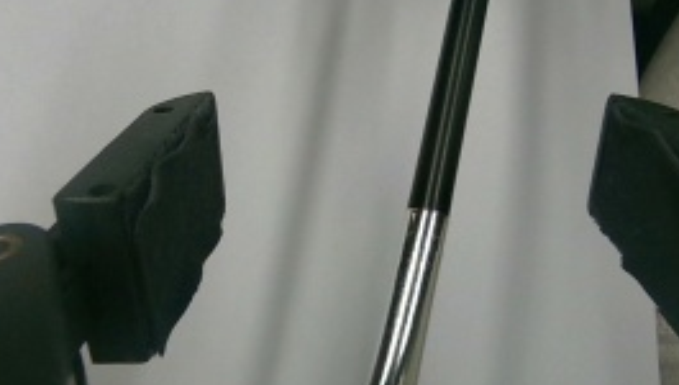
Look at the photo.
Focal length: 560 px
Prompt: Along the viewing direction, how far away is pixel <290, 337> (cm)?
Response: 17.5 centimetres

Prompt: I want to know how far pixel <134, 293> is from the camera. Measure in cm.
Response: 7.8 centimetres

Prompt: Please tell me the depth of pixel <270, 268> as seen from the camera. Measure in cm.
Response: 18.1 centimetres

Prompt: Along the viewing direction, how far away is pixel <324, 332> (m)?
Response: 0.175 metres

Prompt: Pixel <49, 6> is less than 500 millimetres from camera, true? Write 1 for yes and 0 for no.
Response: 1

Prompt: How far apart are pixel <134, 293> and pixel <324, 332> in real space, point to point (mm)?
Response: 105 millimetres

